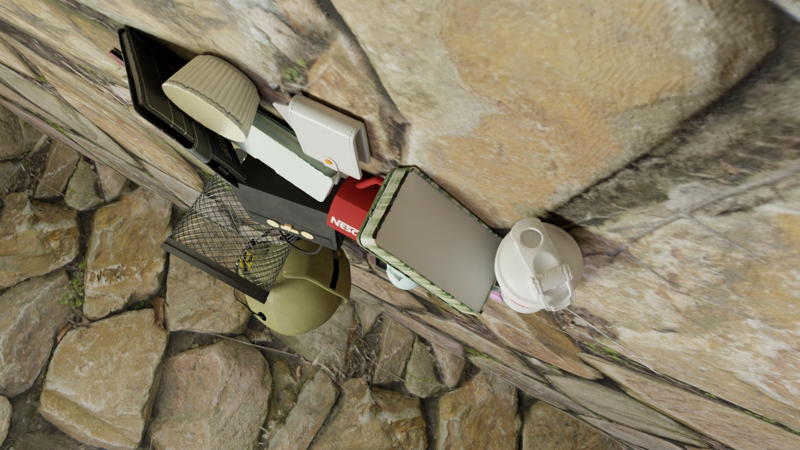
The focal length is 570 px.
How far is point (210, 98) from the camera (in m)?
0.681
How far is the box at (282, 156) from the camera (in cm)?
80.2
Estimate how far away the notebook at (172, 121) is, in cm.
79.5
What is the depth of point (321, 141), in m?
0.676
